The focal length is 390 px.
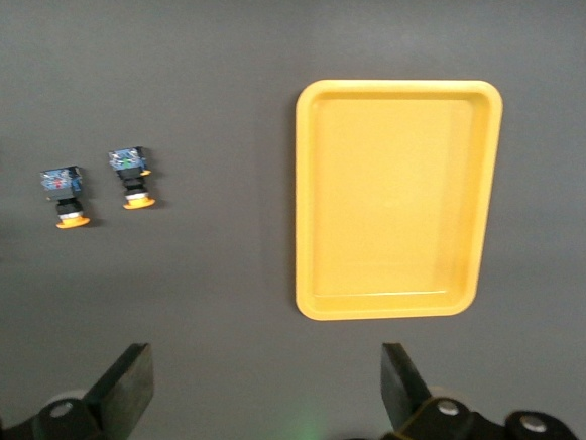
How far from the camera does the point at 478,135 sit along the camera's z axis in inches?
20.66

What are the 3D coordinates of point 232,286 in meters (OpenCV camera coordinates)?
(-0.090, 0.099, 0.581)

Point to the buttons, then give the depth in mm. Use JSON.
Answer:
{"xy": [66, 193], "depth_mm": 497}

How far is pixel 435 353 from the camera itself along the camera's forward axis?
25.18 inches

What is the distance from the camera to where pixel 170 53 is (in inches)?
19.06

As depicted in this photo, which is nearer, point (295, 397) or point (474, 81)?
point (474, 81)

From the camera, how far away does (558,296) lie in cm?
62.3

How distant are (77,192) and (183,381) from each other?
1.108 feet

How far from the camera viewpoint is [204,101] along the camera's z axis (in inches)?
19.84

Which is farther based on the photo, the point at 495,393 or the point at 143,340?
the point at 495,393

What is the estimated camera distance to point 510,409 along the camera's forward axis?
68.3cm

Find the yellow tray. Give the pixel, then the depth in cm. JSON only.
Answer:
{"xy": [393, 199], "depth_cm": 55.4}

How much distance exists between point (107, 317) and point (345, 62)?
0.50 meters

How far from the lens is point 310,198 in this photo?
530mm

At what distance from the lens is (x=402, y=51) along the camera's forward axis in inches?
19.76

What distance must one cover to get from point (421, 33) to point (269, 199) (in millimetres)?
290

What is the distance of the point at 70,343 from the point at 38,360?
0.06 meters

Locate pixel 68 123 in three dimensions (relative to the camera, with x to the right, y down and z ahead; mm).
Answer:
(-294, -126, 500)

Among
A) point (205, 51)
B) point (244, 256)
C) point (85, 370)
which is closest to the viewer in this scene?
point (205, 51)
